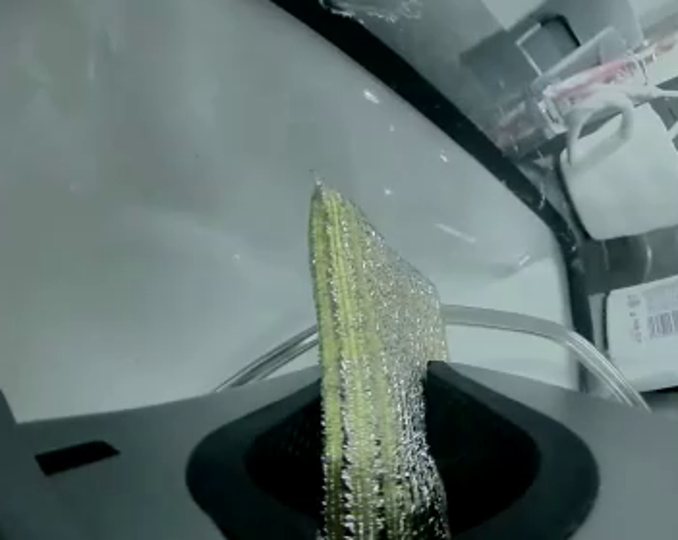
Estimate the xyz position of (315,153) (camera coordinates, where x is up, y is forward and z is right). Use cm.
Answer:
(4.8, 11.7, -1.1)

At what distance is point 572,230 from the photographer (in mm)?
164

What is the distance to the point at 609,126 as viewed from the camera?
0.442ft

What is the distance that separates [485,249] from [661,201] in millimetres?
140

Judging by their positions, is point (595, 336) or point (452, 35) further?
point (595, 336)

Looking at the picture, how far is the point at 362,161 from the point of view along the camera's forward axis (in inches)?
4.83

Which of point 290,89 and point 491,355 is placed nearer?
point 290,89

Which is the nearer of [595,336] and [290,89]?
[290,89]

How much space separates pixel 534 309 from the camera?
175 mm

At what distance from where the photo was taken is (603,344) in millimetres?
155

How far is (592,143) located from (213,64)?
0.243m

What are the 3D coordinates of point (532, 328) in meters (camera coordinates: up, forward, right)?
(-0.037, 0.142, 0.105)

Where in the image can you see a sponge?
(366,438)

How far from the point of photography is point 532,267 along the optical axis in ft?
0.611

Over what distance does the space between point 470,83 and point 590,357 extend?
17.2cm

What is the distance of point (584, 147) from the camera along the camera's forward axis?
0.157 meters

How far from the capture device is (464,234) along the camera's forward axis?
6.38 inches

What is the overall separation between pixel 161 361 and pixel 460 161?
0.574 ft
